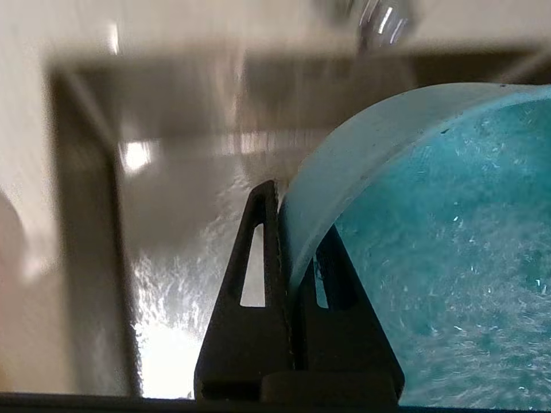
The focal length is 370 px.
<question>Tell me the distance from the viewpoint to the surface at (527, 189).
[A] 143 millimeters
[B] 235 millimeters</question>
<answer>[A] 143 millimeters</answer>
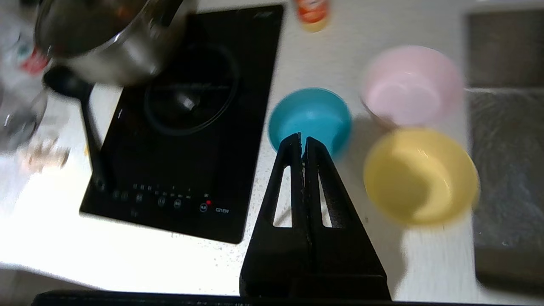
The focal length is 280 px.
<question>Tell me the distance from the viewpoint to the surface at (522, 200).
[A] 325 millimeters
[B] 643 millimeters
[C] 164 millimeters
[D] 83 millimeters</question>
<answer>[A] 325 millimeters</answer>
